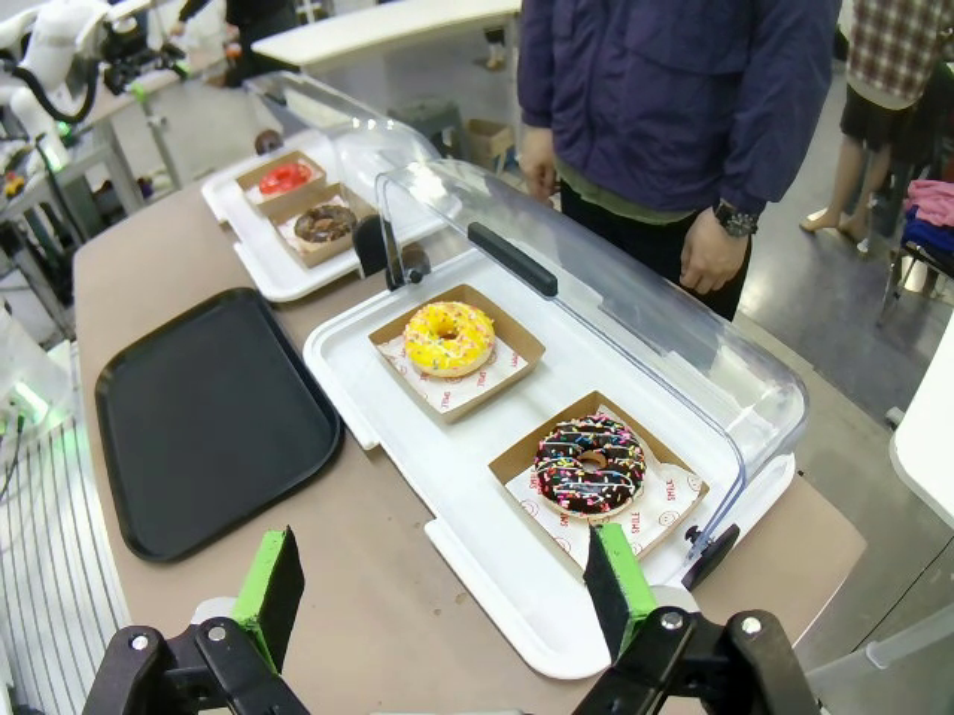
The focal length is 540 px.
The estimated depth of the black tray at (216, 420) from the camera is 58.9 cm.
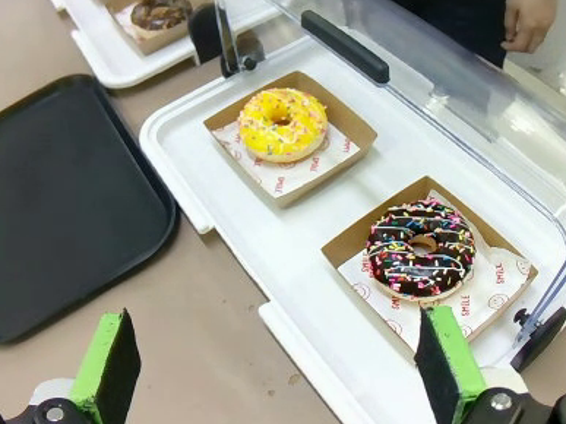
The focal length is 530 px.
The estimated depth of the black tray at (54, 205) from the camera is 58.9 cm.
